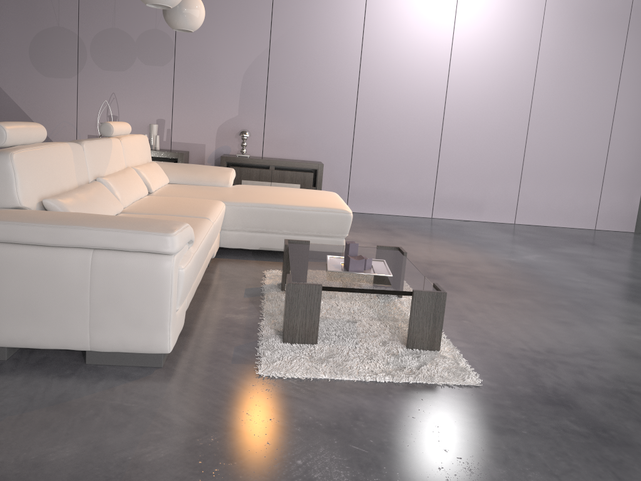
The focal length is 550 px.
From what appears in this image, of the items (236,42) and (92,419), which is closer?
(92,419)

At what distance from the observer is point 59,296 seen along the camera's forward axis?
1.99 m

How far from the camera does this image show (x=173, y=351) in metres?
2.26

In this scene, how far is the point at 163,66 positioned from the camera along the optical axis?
233 inches

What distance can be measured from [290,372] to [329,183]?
168 inches

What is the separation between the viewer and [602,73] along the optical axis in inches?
249

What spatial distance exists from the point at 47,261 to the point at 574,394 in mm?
2054

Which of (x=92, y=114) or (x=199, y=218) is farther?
(x=92, y=114)

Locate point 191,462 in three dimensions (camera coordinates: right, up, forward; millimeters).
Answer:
(-359, -696, 1547)

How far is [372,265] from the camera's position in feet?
9.19

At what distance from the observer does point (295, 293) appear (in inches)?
93.3

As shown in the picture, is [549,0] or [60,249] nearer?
[60,249]

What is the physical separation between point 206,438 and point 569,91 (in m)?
6.00

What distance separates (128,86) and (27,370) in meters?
4.50

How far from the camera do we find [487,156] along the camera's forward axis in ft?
20.9

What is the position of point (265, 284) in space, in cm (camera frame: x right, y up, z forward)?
(-33, -42, 329)

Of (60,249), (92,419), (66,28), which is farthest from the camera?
(66,28)

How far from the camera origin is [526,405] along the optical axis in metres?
2.05

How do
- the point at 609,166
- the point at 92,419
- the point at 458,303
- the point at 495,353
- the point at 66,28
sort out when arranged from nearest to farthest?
the point at 92,419 → the point at 495,353 → the point at 458,303 → the point at 66,28 → the point at 609,166

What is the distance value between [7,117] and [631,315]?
6.01 m

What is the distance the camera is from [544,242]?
217 inches

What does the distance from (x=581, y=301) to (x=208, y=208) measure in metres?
2.40

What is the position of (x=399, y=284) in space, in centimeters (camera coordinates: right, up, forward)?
(36, -32, 254)
